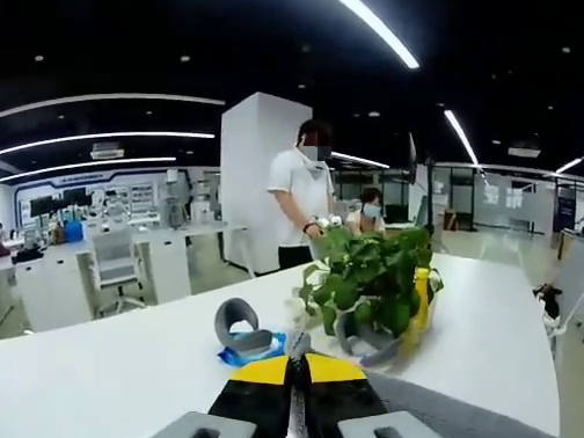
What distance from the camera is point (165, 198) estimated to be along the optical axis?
306.0 cm

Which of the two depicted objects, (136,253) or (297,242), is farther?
(136,253)

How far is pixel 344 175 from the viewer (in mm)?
5480

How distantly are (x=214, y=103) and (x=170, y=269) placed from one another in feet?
9.297

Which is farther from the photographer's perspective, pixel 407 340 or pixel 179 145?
pixel 179 145

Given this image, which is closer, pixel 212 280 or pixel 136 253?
pixel 136 253

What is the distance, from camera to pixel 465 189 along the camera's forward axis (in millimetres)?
5546

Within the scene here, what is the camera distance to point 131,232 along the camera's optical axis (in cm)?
213.6

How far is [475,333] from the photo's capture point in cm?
50.3

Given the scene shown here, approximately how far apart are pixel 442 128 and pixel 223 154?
168.27 inches

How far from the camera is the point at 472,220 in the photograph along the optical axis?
212.78 inches

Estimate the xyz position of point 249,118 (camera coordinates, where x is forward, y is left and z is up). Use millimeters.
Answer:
(3365, 628, 1476)

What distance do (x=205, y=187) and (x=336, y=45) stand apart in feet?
15.435

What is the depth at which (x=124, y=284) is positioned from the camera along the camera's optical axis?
195.8 cm

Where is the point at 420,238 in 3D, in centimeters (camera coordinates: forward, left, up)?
(55.0, -31.7, -4.2)

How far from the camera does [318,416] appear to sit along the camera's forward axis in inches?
2.15

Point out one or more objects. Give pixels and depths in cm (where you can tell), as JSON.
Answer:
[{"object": "broad white desk", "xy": [96, 391]}, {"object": "white pillar", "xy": [252, 177], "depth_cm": 326.9}, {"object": "potted plant", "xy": [372, 280], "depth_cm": 51.4}, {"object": "person", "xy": [305, 199], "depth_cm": 150.7}]

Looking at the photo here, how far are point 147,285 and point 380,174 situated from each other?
5.078 metres
